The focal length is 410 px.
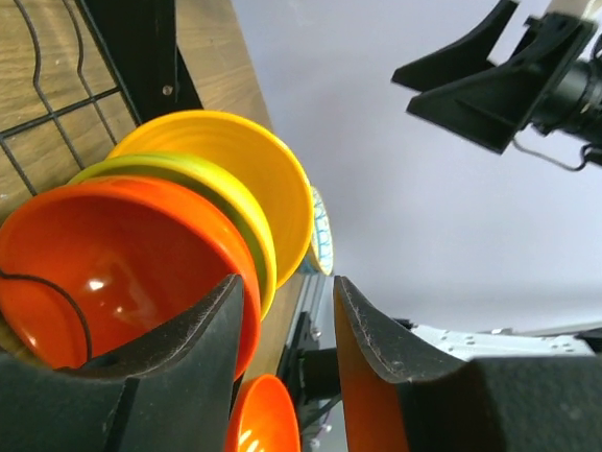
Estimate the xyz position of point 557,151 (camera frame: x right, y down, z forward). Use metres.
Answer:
(0.397, -0.114, 0.624)

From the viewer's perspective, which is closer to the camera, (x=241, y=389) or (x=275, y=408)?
(x=241, y=389)

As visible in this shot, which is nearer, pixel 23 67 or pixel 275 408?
pixel 23 67

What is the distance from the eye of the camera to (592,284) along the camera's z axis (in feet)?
2.366

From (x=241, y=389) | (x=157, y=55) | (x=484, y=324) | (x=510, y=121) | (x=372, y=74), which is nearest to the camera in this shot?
(x=157, y=55)

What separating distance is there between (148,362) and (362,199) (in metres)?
0.665

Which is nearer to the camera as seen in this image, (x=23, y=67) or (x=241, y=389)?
(x=23, y=67)

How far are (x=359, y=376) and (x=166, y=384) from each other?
3.5cm

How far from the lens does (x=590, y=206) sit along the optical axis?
2.170ft

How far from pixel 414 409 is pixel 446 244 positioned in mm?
730

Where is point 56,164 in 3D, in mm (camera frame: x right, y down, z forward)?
(-135, -34, 227)

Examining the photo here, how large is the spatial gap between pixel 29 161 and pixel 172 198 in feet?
0.360

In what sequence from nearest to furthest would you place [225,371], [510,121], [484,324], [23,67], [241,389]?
[225,371], [23,67], [241,389], [510,121], [484,324]

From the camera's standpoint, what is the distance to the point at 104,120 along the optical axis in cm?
26.3

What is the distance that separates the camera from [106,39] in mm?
249

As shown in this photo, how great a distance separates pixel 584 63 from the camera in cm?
32.8

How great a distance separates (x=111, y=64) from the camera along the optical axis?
0.832 feet

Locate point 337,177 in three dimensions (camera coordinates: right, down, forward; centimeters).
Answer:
(6.3, -8.3, 70.9)

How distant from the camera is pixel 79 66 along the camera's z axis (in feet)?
0.850

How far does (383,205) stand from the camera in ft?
2.357

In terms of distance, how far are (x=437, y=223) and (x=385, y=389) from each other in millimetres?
704

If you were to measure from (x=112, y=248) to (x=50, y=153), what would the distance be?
0.077 m

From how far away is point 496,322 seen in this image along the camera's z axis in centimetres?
78.7
